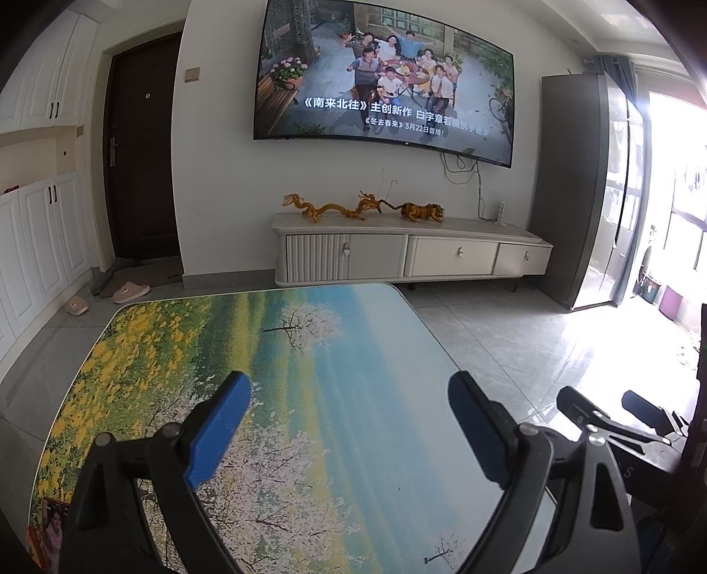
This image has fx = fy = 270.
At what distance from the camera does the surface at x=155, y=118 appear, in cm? 131.8 cm.
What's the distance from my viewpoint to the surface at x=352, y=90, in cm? 105.4 cm.
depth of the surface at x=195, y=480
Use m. 0.058 m.
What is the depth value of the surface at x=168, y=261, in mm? 1803 mm.
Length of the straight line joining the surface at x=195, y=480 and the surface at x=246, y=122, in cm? 147.4 cm.
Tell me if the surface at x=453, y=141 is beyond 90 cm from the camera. Yes.
